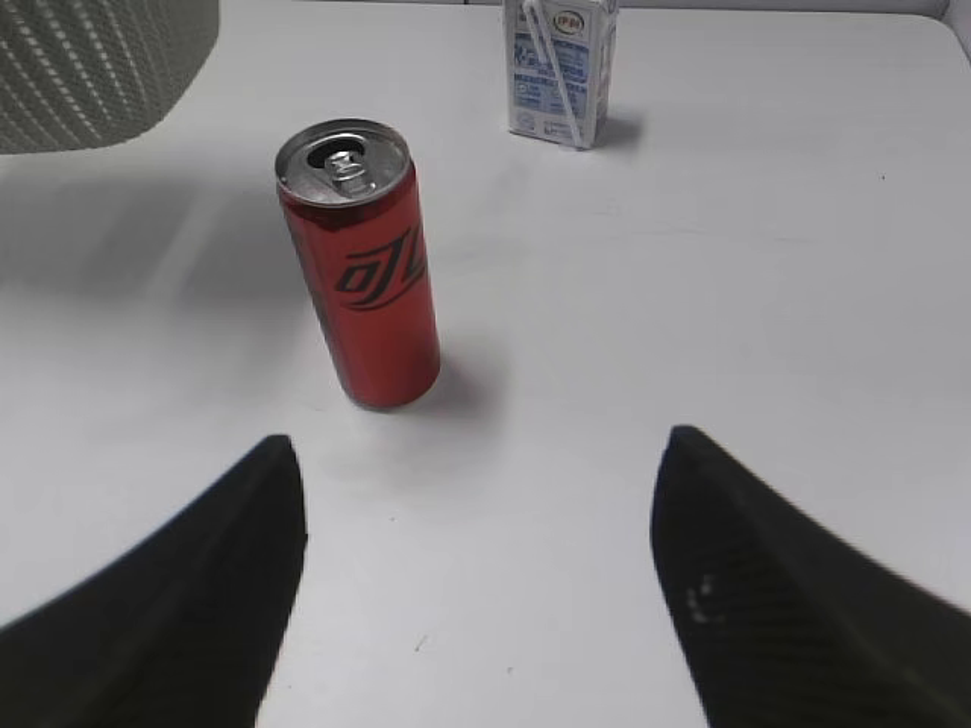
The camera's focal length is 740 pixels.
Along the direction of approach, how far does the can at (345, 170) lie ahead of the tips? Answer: It's 0.190 m.
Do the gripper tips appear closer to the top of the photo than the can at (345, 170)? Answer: No.
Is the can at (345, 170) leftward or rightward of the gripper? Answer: It's left for the can at (345, 170).
